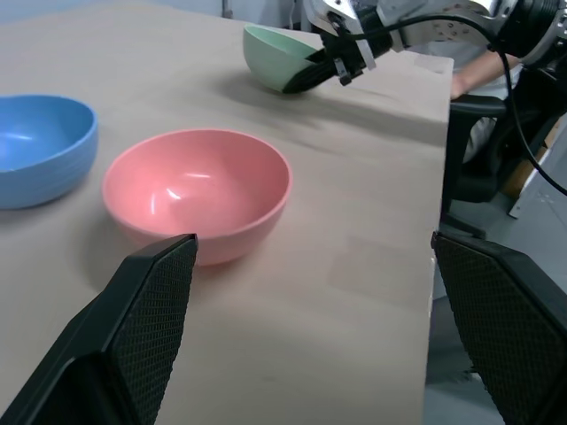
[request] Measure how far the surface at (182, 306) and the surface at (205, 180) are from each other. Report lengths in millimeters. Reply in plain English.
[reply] The estimated distance from the surface at (205, 180) to the surface at (182, 306) is 229 millimeters.
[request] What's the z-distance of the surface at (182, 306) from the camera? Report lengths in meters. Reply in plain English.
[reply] Along the camera's viewing axis, the surface at (182, 306) is 0.088 meters out.
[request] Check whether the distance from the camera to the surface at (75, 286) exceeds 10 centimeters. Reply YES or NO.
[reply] YES
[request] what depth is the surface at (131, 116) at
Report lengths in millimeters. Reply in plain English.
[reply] Along the camera's viewing axis, the surface at (131, 116) is 398 millimeters out.
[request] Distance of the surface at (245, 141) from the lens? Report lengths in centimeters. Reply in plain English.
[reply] The surface at (245, 141) sits 29.9 centimeters from the camera.
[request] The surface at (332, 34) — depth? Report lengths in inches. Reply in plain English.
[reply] In camera coordinates, the surface at (332, 34) has a depth of 15.4 inches.
